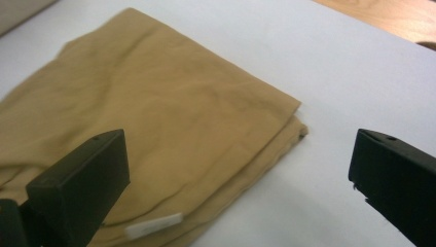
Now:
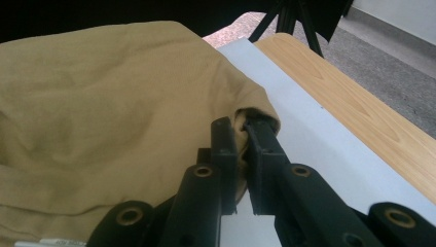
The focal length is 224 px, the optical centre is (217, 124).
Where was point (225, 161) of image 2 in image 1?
on the gripper
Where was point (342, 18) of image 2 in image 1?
out of view
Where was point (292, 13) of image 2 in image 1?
out of view
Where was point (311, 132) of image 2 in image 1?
out of view
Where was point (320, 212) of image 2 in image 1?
on the gripper
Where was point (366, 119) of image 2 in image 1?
out of view
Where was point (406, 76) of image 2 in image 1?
out of view
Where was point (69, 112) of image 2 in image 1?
out of view
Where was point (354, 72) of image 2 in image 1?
out of view
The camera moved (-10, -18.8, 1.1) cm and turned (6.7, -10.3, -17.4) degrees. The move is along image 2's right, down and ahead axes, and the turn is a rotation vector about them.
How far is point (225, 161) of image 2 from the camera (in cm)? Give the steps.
Match in image 1: it moves with the camera, so can't triangulate
Depth ≈ 7.7 cm
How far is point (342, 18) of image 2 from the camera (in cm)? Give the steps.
Match in image 1: out of view, so can't triangulate
Depth ≈ 153.1 cm
